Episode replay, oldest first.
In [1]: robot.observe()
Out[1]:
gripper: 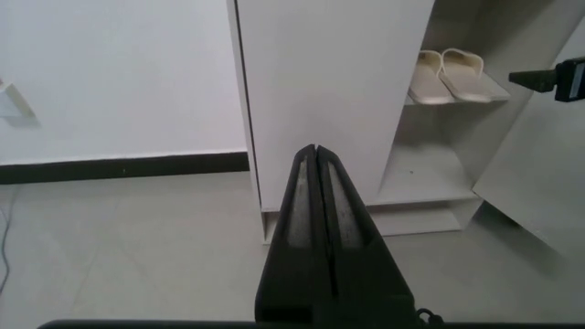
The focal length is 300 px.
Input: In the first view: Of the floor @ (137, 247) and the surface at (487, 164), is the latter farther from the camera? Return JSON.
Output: {"answer": false}
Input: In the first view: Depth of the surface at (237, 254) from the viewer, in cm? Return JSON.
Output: {"answer_cm": 60.3}
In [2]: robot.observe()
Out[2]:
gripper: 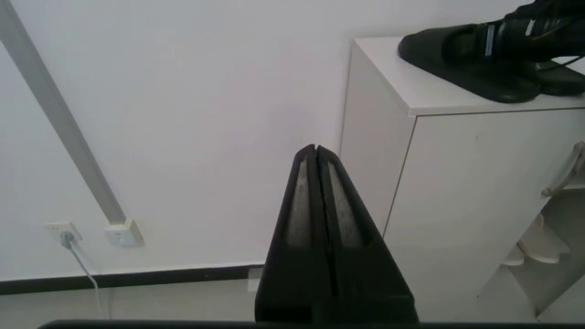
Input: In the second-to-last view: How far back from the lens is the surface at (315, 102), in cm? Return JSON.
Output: {"answer_cm": 38.8}
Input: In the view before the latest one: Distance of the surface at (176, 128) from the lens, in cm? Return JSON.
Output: {"answer_cm": 65.7}
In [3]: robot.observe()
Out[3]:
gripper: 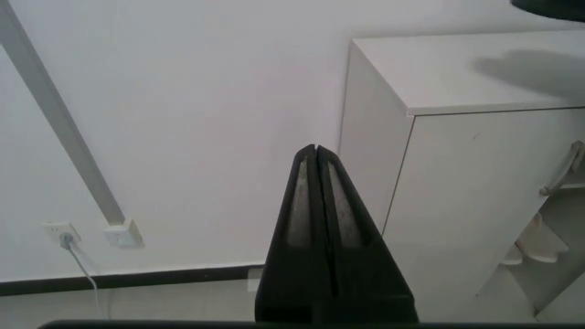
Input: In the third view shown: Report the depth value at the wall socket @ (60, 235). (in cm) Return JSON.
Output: {"answer_cm": 66.5}
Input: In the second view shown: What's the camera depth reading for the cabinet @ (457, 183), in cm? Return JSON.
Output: {"answer_cm": 33.9}
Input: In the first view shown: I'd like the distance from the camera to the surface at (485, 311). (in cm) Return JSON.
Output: {"answer_cm": 53.4}
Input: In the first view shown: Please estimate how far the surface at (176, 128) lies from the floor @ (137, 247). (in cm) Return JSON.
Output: {"answer_cm": 26.2}
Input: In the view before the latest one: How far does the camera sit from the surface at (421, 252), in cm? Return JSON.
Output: {"answer_cm": 42.4}
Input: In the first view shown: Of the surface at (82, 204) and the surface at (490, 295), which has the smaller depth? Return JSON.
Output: {"answer": "surface at (490, 295)"}
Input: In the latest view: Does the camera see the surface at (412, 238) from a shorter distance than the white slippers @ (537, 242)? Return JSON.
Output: {"answer": true}
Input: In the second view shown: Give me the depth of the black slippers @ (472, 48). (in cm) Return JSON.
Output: {"answer_cm": 32.2}
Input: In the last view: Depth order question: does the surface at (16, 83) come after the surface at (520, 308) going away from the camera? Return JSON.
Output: {"answer": false}
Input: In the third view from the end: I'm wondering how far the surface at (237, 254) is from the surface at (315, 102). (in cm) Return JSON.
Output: {"answer_cm": 36.4}
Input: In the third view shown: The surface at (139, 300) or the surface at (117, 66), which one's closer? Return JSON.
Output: {"answer": "surface at (117, 66)"}
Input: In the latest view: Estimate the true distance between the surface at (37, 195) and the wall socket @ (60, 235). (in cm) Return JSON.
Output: {"answer_cm": 11.7}
